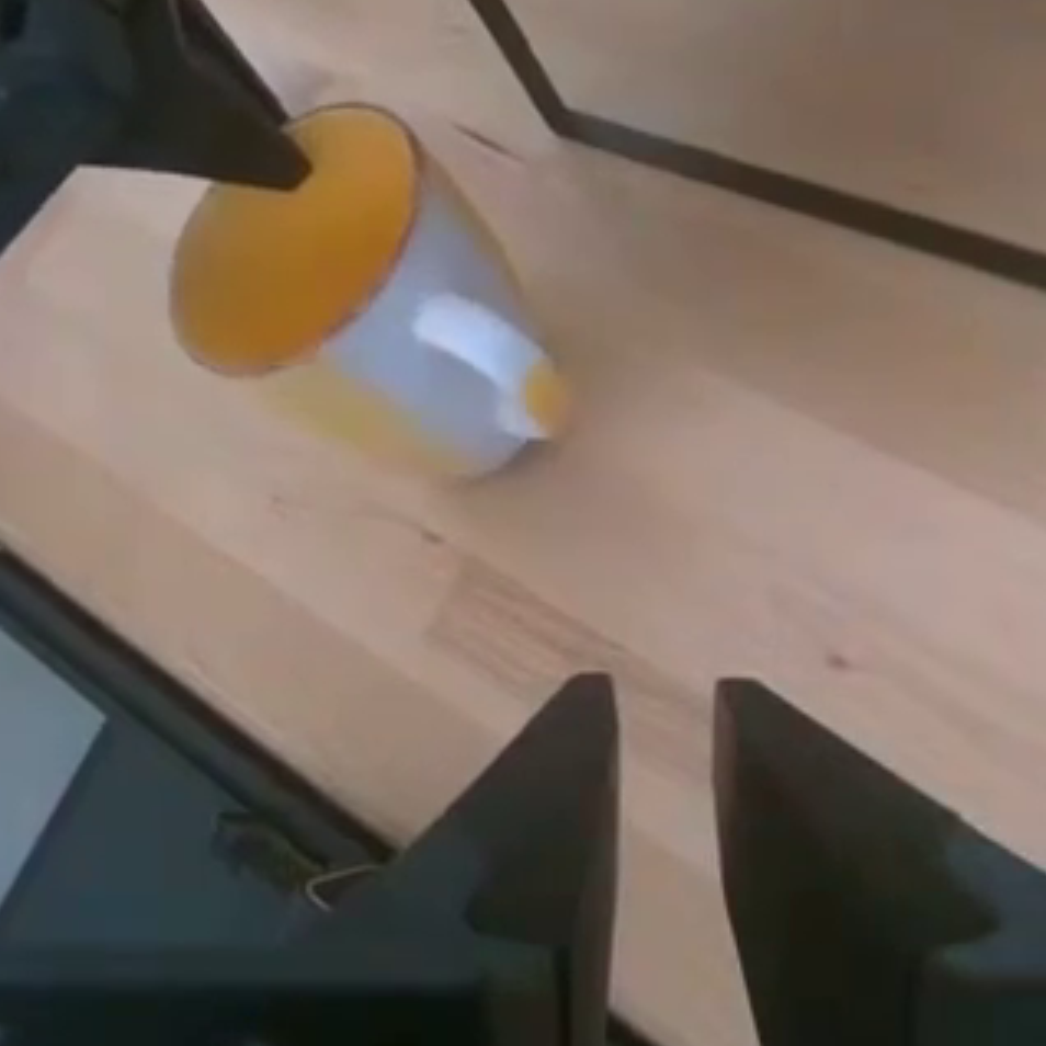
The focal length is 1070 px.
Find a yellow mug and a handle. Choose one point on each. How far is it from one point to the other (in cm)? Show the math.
Yellow mug: at (340, 274), depth ≈ 28.6 cm
Handle: at (458, 323), depth ≈ 29.4 cm
Difference in the image plane ≈ 3.3 cm
Depth difference = 29.4 − 28.6 = 0.8 cm
Total distance = √(difference in the image plane² + depth difference²) = √(3.3² + 0.8²) = 3.4 cm
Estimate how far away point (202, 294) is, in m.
0.304
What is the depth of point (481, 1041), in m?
0.035
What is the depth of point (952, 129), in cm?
34.7
